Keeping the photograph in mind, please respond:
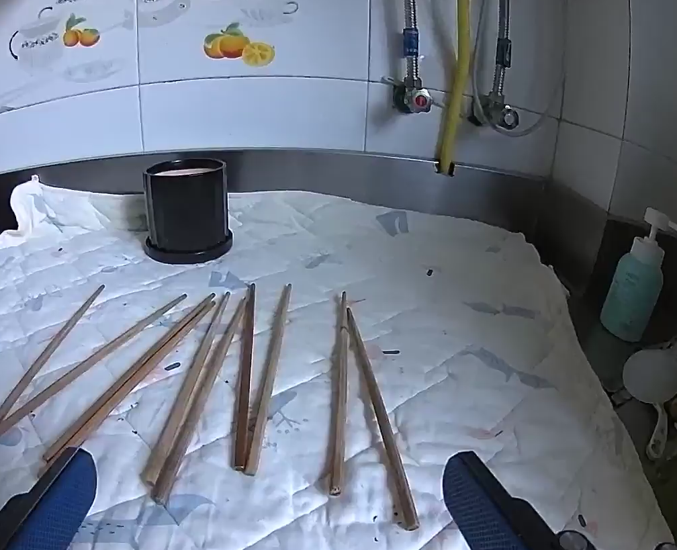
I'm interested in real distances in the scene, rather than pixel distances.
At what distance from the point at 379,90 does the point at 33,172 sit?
21.85 inches

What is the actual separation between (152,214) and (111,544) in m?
0.39

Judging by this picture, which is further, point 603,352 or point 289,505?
point 603,352

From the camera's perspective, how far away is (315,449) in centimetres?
24.5

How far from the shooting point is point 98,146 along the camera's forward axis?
1.796 feet

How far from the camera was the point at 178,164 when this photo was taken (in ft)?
1.68

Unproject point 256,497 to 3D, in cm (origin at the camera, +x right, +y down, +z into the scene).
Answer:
(-4.4, 12.7, 20.7)

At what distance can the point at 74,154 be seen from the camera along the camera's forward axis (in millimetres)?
545

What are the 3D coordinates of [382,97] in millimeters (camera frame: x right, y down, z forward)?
(72, -263, 570)

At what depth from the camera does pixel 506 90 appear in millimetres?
571

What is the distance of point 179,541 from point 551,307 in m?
0.44

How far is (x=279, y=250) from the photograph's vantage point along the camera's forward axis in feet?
1.73

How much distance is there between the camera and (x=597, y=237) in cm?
49.4

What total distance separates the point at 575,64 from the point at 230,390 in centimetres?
68.5

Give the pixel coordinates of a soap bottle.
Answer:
(635, 282)

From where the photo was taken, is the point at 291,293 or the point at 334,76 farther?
the point at 334,76

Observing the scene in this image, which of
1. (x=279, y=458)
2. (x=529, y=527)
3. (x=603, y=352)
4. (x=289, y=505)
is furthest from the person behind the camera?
(x=603, y=352)

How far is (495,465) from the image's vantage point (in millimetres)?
245
